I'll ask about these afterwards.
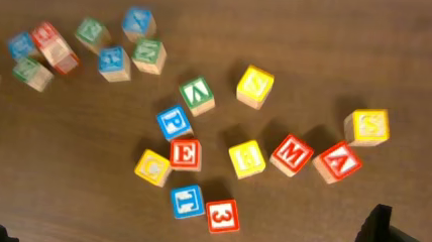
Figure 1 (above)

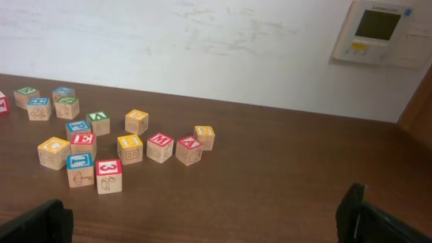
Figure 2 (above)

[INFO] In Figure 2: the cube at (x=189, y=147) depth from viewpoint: 0.39 m
